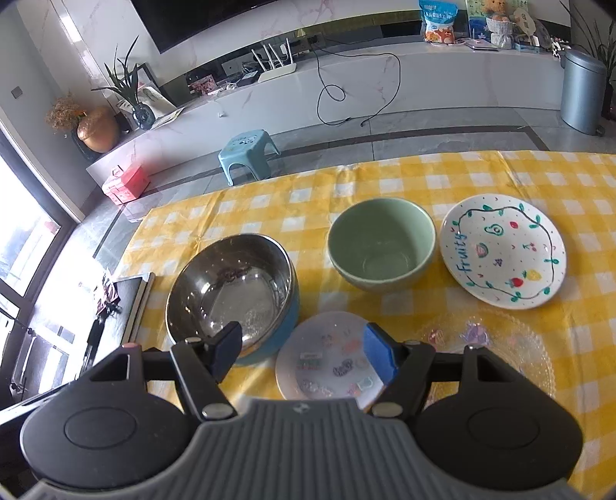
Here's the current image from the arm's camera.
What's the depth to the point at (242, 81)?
1.32 m
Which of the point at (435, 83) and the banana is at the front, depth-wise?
not in view
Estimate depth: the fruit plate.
0.25 m
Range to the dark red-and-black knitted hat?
no dark red-and-black knitted hat visible
